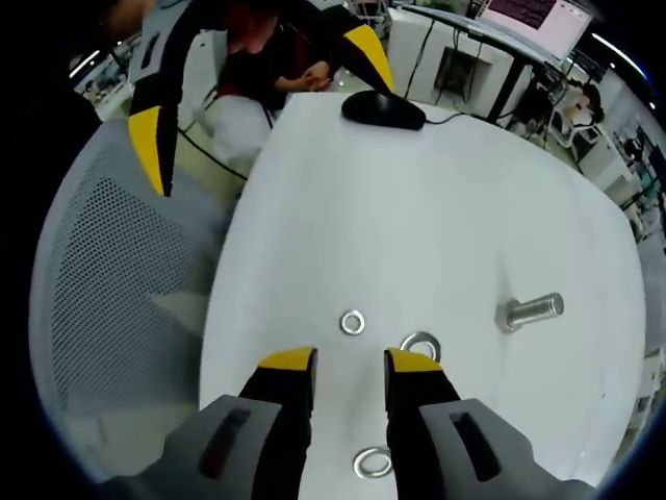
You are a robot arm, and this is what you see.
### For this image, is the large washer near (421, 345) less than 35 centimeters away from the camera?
yes

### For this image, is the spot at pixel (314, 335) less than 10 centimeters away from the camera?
no

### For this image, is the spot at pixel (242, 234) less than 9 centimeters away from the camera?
no

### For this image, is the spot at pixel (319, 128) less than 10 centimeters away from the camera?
no

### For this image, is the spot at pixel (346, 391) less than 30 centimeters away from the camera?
yes

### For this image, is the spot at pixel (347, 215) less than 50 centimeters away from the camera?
yes

